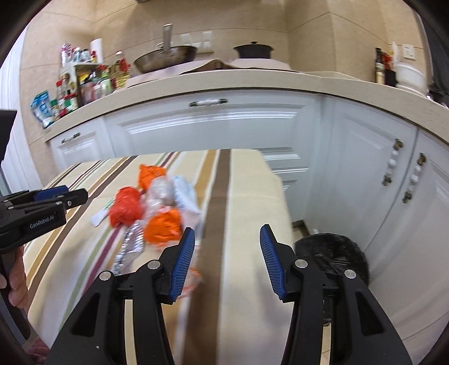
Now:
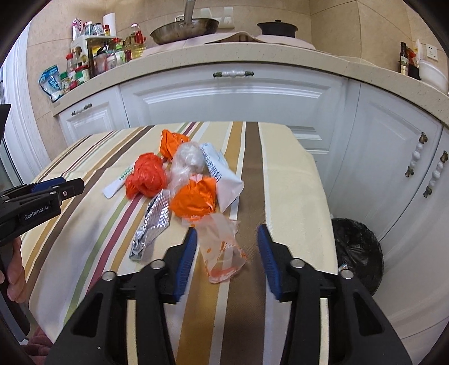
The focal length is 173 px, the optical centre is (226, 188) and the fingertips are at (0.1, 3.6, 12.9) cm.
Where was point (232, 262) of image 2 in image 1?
[191, 282]
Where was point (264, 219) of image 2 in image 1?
[223, 243]
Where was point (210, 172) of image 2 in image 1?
[177, 204]
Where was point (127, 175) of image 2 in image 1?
[111, 206]
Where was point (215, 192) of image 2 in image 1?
[179, 221]
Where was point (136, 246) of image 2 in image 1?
[117, 267]
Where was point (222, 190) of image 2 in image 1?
[186, 220]
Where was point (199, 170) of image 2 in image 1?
[168, 203]
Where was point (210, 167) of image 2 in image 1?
[177, 199]
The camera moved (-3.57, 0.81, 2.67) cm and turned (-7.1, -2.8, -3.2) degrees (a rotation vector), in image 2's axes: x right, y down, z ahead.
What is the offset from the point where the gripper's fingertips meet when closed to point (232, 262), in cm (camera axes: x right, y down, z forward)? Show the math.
In image 1: (191, 282)
Lens distortion: too large to triangulate
Estimated depth: about 11.8 cm
Right of the camera: about 0.4 cm
Down from the camera: about 5.4 cm
Offset = (right, down, depth) - fingertips = (0.4, 5.4, 11.8) - (0.1, 3.6, 12.9) = (0.3, 1.8, -1.1) cm
Between the fingers? maybe
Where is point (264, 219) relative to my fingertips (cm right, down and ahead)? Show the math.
In image 1: (223, 243)
Lens distortion: small
Corrected for the turn = (223, 243) rotated by (7.1, 2.8, 3.2) degrees = (229, 220)
Disparity in x = 229 - 264 = -35 px
Pixels from centre = 229 - 226 = 3 px
Depth = (focal length * move right - pixels from centre * move ahead) / disparity = (173 * (-3.57) - 3 * 2.67) / (-35) = (-617.61 - 8.01) / (-35) = -625.62 / (-35) = 17.9 cm
Right of the camera = (x - centre x) * depth / focal length = (264 - 226) * 17.9 / 173 = 3.9 cm
Down from the camera = (y - centre y) * depth / focal length = (219 - 188) * 17.9 / 173 = 3.2 cm
Offset = (right, down, depth) - fingertips = (3.9, 3.2, 17.9) - (0.1, 3.6, 12.9) = (3.8, -0.4, 5.0) cm
Between the fingers? no
